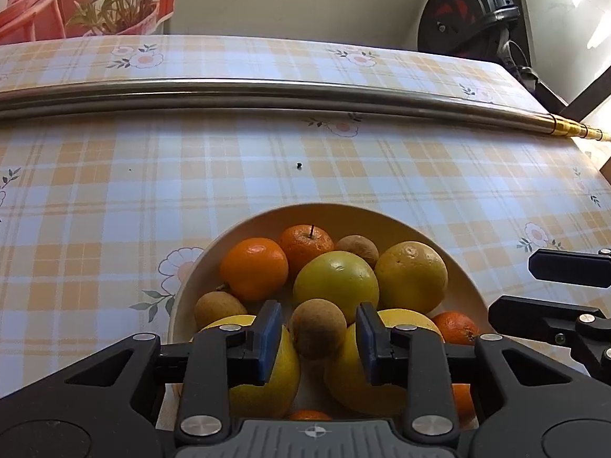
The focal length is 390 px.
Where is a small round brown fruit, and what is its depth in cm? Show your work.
Position in the image: (316, 325)
Endpoints: (308, 299), (327, 356)
Size in the image = sqrt((327 - 308)**2 + (356 - 299)**2) = 60 px
Actual size ~ 2.8 cm
Depth = focal length * actual size / size in the image = 390 * 2.8 / 60 = 18.2 cm
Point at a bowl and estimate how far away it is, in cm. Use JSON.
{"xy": [339, 219], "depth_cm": 26.6}
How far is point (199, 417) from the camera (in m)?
0.062
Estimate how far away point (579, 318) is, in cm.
13.1
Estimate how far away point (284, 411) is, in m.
0.167
